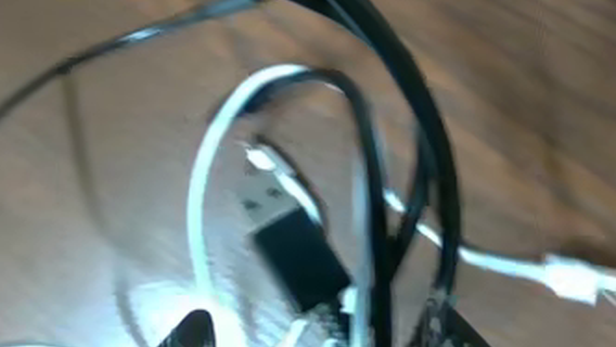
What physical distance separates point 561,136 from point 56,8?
22.5 centimetres

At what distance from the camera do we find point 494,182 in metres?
0.231

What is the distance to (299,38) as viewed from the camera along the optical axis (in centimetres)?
24.9

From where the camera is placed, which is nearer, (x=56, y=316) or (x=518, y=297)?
(x=518, y=297)

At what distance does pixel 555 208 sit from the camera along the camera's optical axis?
0.226 meters

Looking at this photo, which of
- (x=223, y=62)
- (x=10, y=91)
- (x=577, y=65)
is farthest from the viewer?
(x=10, y=91)

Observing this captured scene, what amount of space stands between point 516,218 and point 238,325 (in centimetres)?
11.9

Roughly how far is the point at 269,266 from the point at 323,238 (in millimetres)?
25

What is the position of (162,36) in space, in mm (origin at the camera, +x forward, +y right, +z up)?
(262, -64, 61)

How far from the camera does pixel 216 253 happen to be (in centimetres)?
25.4

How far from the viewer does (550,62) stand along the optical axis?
22.8cm

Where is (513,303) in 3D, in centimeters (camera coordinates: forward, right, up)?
(22.8, 7.7, -4.9)

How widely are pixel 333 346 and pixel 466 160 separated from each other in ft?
0.294

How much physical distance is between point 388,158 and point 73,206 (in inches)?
5.58

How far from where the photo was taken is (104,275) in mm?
265

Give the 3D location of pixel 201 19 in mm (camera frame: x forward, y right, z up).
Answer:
(258, -46, 67)

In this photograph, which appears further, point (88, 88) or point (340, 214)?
point (88, 88)

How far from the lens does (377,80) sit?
0.792 feet

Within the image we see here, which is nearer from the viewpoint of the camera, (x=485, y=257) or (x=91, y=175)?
(x=485, y=257)

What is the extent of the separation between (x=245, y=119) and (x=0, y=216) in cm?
12.6

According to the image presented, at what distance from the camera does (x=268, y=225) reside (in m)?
0.248

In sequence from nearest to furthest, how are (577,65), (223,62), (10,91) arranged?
(577,65), (223,62), (10,91)

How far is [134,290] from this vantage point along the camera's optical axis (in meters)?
0.262
